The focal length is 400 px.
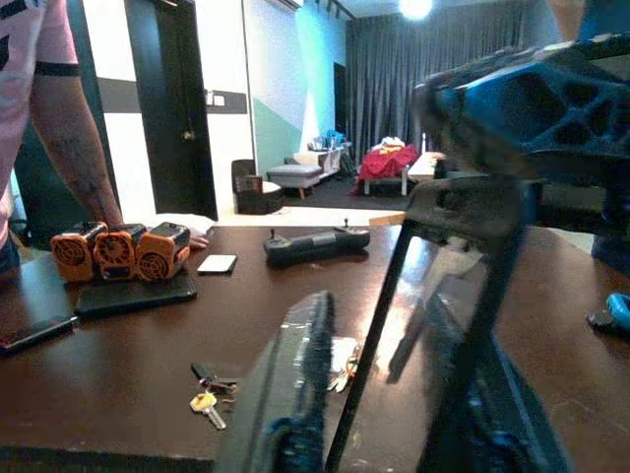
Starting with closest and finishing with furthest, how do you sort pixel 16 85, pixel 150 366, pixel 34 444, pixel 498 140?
pixel 498 140
pixel 34 444
pixel 150 366
pixel 16 85

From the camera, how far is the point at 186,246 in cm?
68.0

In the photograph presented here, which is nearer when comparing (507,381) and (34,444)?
(507,381)

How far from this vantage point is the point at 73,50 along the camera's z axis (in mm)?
678

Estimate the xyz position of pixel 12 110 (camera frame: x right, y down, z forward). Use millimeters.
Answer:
(-482, -192, 612)

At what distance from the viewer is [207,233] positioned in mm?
877

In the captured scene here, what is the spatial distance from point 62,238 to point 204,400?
0.421 metres

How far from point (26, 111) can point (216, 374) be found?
1.842 feet

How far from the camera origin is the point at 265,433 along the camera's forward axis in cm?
6.6

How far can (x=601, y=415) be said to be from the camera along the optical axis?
34.3cm

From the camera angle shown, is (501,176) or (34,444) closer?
(501,176)

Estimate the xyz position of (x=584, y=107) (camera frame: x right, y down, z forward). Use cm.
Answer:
(4.6, -2.3, 7.1)

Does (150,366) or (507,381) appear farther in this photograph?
(150,366)

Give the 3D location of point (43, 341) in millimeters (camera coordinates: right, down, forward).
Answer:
(-336, 128, 474)

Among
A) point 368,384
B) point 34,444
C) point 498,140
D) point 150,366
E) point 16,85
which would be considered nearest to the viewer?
point 498,140

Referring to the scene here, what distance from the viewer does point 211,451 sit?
12.38 inches

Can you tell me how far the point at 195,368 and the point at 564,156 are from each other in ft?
1.357

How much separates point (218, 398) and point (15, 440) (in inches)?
6.45

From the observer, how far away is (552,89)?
6.9 centimetres

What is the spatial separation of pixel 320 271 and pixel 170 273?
246 millimetres

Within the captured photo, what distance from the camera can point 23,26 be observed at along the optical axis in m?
0.577

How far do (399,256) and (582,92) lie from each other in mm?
69

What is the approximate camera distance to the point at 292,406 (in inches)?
2.75
